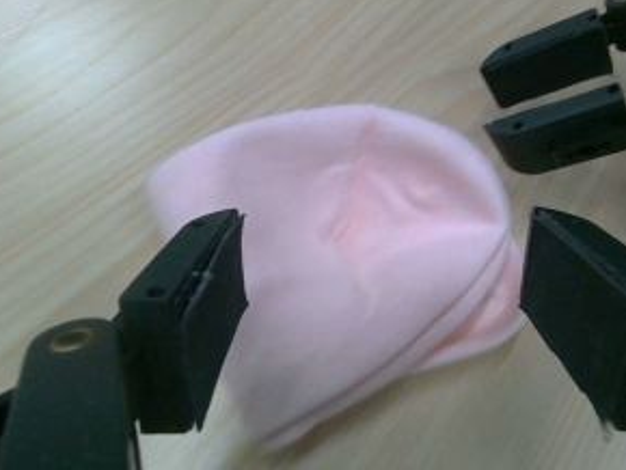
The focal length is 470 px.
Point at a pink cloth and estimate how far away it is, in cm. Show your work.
Location: (380, 253)
Endpoints: (283, 114), (404, 371)
Size in the image = √((404 − 283)² + (371 − 114)²) = 284 px
True size ≈ 7.9 cm
Depth = focal length × true size / size in the image = 470 × 7.9 / 284 = 13.1 cm
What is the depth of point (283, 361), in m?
0.113
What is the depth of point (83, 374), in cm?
5.9
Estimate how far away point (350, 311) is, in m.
0.120
